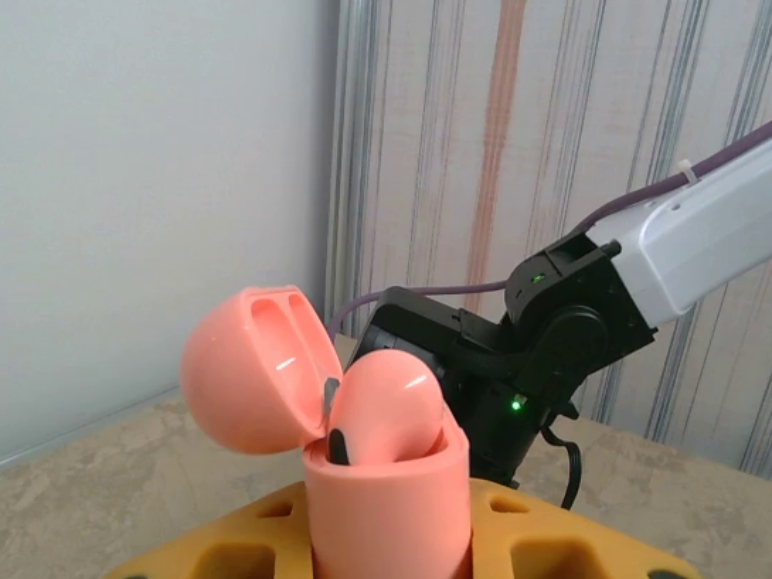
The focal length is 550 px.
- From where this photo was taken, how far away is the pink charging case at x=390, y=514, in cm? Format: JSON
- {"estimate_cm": 6.1}
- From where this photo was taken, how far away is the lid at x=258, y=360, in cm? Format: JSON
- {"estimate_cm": 6.4}
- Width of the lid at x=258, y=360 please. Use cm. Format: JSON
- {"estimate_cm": 2.1}
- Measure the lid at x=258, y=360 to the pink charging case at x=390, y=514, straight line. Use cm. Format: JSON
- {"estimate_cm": 2.3}
